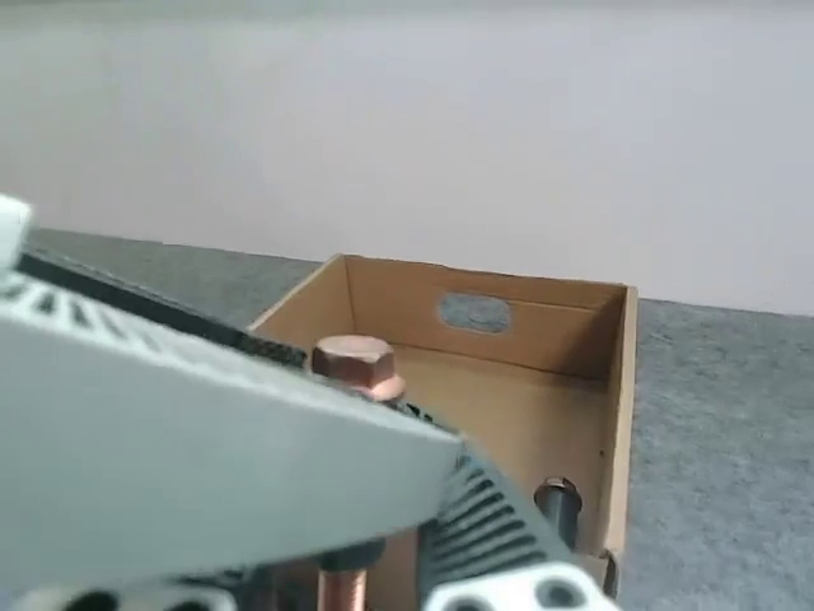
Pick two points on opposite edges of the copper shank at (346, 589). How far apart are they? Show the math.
Physical span ≈ 1.0 cm
Opposite edges: (318, 589), (365, 589)
Span in pixels = 365 − 318 = 47 px
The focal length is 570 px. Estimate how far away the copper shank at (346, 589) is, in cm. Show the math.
Distance from the camera = focal length × physical span / span in pixels = 570 × 1.0 / 47 = 12.1 cm
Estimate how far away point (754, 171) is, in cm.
38.9
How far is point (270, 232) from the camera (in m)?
0.549
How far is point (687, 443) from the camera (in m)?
0.309
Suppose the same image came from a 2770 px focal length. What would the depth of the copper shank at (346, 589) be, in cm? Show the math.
Distance from the camera = focal length × physical span / span in pixels = 2770 × 1.0 / 47 = 58.9 cm
